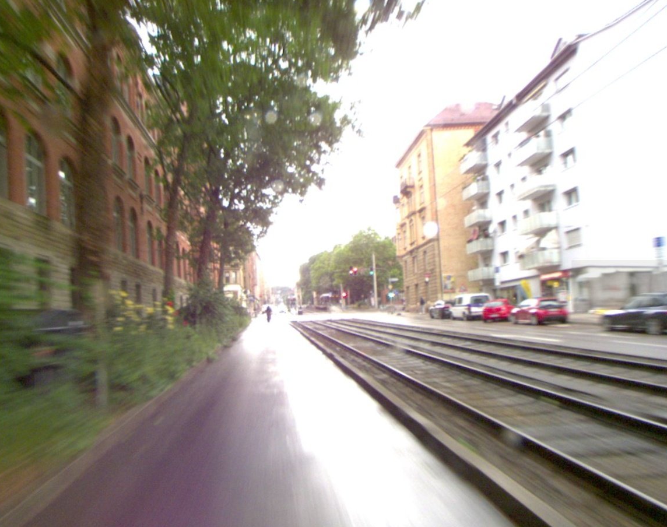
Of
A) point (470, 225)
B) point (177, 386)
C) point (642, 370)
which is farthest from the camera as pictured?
point (470, 225)

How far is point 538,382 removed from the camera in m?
9.29

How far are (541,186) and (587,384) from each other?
113ft

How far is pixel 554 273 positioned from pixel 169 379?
148ft

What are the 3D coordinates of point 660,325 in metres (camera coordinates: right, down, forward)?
(11.66, 2.35, 20.55)

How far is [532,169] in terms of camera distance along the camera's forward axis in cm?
4402

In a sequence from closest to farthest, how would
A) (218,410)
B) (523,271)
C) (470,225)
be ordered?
(218,410) → (523,271) → (470,225)

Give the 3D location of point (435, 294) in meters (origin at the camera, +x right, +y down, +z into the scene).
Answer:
(10.40, 3.49, 57.62)

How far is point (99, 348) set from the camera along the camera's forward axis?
30.3 ft

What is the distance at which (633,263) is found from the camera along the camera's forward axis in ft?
118

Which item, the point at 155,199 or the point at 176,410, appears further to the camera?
the point at 155,199

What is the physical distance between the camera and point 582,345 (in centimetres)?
1449

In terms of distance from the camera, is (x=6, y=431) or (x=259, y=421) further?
(x=259, y=421)

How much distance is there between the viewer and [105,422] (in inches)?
265

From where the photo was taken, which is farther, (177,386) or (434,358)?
(434,358)

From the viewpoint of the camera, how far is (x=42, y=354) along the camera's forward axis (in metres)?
4.94

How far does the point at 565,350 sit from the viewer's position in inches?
543

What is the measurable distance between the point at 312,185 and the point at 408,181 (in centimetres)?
2692

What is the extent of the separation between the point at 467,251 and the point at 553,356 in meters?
45.3

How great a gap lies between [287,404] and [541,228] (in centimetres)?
3791

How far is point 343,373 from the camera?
420 inches

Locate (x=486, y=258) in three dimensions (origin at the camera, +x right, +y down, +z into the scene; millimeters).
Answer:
(14423, -253, 53847)

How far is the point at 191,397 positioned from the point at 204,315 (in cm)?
1126
